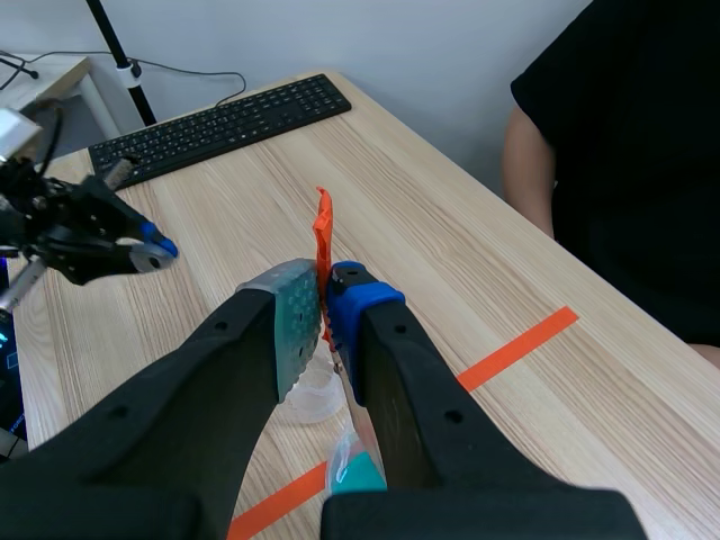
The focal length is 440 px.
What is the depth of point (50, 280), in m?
0.547
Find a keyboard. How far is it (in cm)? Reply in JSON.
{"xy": [173, 145], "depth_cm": 69.2}
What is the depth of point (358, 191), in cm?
62.9
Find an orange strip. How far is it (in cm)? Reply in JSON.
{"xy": [300, 489], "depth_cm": 38.3}
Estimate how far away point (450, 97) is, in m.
0.871
